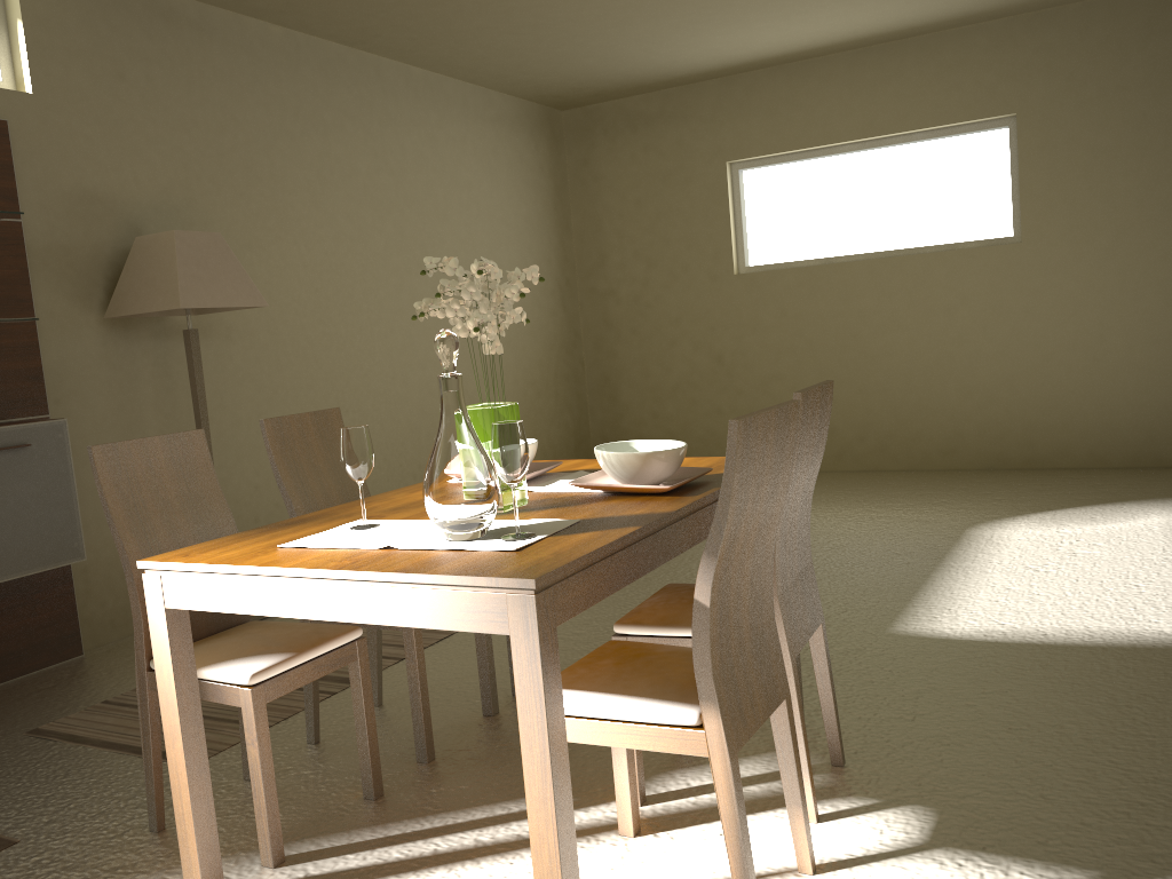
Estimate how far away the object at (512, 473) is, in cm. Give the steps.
Edges: (507, 420), (524, 539)
True span ≈ 23.9 cm
Span in pixels = √((524 - 507)² + (539 - 420)²) = 120 px
Focal length ≈ 1010 px
Depth = focal length × true span / span in pixels = 1010 × 23.9 / 120 = 201.2 cm
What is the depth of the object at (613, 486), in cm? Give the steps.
Edges: (571, 481), (699, 477)
True span ≈ 32.1 cm
Span in pixels = √((699 - 571)² + (481 - 477)²) = 128 px
Depth = focal length × true span / span in pixels = 1010 × 32.1 / 128 = 253.3 cm
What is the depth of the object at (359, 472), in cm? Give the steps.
Edges: (356, 426), (362, 530)
True span ≈ 23.7 cm
Span in pixels = √((362 - 356)² + (530 - 426)²) = 104 px
Depth = focal length × true span / span in pixels = 1010 × 23.7 / 104 = 230.2 cm
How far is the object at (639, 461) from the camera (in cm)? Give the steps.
Edges: (594, 453), (686, 451)
True span ≈ 23.0 cm
Span in pixels = √((686 - 594)² + (453 - 451)²) = 92 px
Depth = focal length × true span / span in pixels = 1010 × 23.0 / 92 = 252.5 cm
